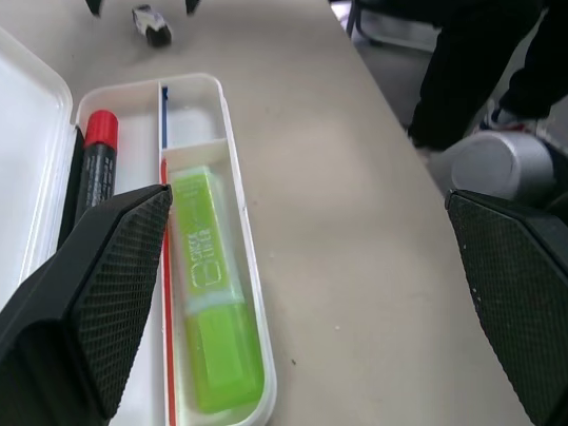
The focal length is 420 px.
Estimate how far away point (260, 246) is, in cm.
20.1
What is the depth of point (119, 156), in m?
0.238
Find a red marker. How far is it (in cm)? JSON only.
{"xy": [97, 168], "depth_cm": 21.5}
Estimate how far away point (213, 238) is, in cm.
18.8
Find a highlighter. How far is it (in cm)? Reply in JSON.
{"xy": [213, 311], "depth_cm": 16.5}
